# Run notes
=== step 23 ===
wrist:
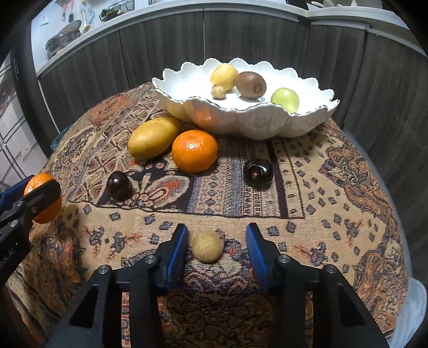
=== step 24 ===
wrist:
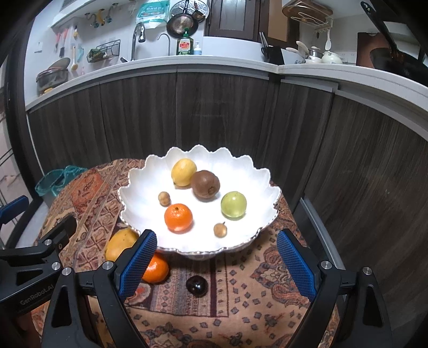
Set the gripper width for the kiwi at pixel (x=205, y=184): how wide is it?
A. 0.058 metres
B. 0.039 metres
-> A. 0.058 metres
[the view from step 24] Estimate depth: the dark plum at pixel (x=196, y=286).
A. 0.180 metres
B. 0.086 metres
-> A. 0.180 metres
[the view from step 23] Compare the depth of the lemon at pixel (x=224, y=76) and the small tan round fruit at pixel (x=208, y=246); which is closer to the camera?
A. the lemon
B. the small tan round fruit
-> B. the small tan round fruit
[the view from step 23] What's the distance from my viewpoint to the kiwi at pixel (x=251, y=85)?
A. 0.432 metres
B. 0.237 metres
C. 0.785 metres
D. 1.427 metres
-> B. 0.237 metres
